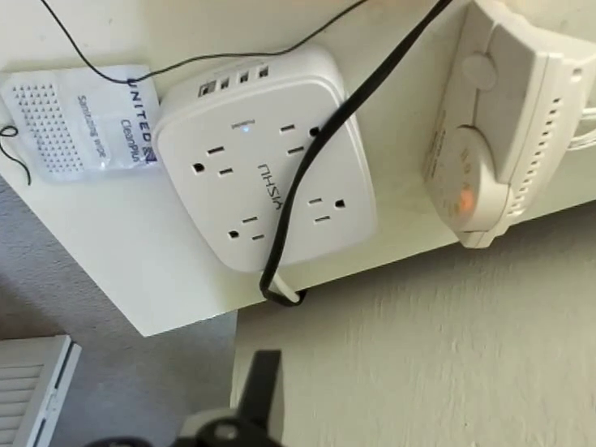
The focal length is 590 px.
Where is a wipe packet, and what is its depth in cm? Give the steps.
Location: (79, 122)
Opposite edges: (76, 68), (86, 179)
Span in the image = √((86 - 76)² + (179 - 68)²) = 111 px
True span ≈ 6.3 cm
Depth = focal length · true span / span in the image = 590 · 6.3 / 111 = 33.5 cm
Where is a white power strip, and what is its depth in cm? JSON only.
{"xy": [268, 161], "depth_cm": 30.3}
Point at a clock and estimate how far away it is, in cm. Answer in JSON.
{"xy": [500, 122], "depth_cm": 27.6}
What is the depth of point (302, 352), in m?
0.435
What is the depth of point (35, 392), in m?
1.223
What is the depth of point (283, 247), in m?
0.338
